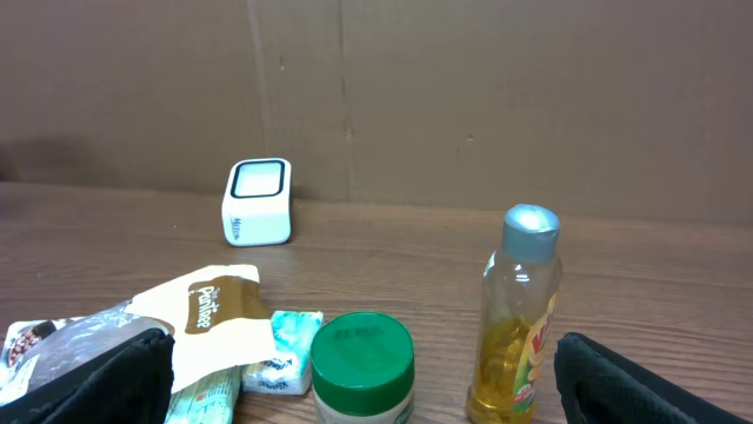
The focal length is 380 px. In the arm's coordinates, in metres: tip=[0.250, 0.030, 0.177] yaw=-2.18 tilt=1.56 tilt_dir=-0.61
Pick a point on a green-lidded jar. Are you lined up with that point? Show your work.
Green-lidded jar: pixel (361, 346)
Spot straight below the gripper: below the image
Gap right in the image ≈ -0.009 m
Gap up in the image ≈ 0.106 m
Image right, in the arm's axes = (cos(yaw), sin(yaw)) = (cos(-2.18), sin(-2.18)) = (-0.572, -0.820)
Image up, in the arm's axes = (-sin(yaw), cos(yaw)) = (0.820, -0.572)
Move = gap right × image right + gap up × image up = -0.009 × (-0.572, -0.820) + 0.106 × (0.820, -0.572) = (0.092, -0.053) m
Target = tip + move = (0.250, 0.030) + (0.092, -0.053) = (0.342, -0.023) m
Distance to move = √(0.092² + (-0.053)²) = 0.106 m
Lined up (within 0.02 m)? 0.106 ≥ 0.02, so no
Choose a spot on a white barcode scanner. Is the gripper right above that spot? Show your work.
White barcode scanner: pixel (257, 200)
Spot straight below the gripper: below the image
Gap right in the image ≈ -0.160 m
Gap up in the image ≈ 0.398 m
Image right, in the arm's axes = (cos(yaw), sin(yaw)) = (cos(-2.18), sin(-2.18)) = (-0.572, -0.820)
Image up, in the arm's axes = (-sin(yaw), cos(yaw)) = (0.820, -0.572)
Move = gap right × image right + gap up × image up = -0.160 × (-0.572, -0.820) + 0.398 × (0.820, -0.572) = (0.418, -0.096) m
Target = tip + move = (0.250, 0.030) + (0.418, -0.096) = (0.668, -0.066) m
Distance to move = √(0.418² + (-0.096)²) = 0.429 m
Lined up (within 0.02 m)? 0.429 ≥ 0.02, so no
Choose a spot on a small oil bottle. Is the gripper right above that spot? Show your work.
Small oil bottle: pixel (524, 269)
Spot straight below the gripper: below the image
Gap right in the image ≈ 0.087 m
Gap up in the image ≈ 0.115 m
Image right, in the arm's axes = (cos(yaw), sin(yaw)) = (cos(-2.18), sin(-2.18)) = (-0.572, -0.820)
Image up, in the arm's axes = (-sin(yaw), cos(yaw)) = (0.820, -0.572)
Move = gap right × image right + gap up × image up = 0.087 × (-0.572, -0.820) + 0.115 × (0.820, -0.572) = (0.045, -0.137) m
Target = tip + move = (0.250, 0.030) + (0.045, -0.137) = (0.295, -0.107) m
Distance to move = √(0.045² + (-0.137)²) = 0.144 m
Lined up (within 0.02 m)? 0.144 ≥ 0.02, so no
